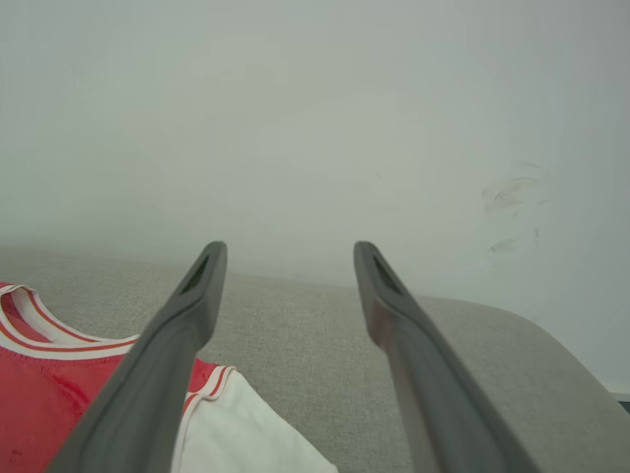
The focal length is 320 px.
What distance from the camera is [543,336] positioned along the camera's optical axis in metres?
0.412

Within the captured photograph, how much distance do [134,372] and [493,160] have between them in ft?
1.921

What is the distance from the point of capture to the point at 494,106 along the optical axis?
0.500 m

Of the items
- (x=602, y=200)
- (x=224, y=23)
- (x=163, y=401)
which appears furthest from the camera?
(x=602, y=200)

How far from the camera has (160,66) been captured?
488 millimetres

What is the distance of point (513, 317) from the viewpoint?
0.446 metres

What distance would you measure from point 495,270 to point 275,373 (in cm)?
48.9

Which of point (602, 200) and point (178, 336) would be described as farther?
point (602, 200)

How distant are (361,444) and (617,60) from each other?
619 mm

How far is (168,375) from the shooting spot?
6.8cm

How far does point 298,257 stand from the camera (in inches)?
23.80

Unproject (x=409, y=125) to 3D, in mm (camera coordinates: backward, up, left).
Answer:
(-513, 174, -148)

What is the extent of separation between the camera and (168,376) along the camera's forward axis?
0.221 ft

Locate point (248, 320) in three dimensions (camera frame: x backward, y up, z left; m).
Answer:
(-0.336, -0.089, 0.070)

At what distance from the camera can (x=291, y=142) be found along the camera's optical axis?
0.526 metres

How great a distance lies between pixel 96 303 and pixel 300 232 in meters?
0.343

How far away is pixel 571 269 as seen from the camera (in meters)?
0.599

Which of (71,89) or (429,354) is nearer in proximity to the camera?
(429,354)

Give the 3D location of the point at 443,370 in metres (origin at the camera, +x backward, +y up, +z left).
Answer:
(-0.067, -0.027, -0.026)

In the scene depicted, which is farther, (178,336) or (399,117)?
(399,117)

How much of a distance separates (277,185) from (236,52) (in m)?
0.215

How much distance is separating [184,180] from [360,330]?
403mm

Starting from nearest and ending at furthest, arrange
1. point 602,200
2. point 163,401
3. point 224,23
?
1. point 163,401
2. point 224,23
3. point 602,200
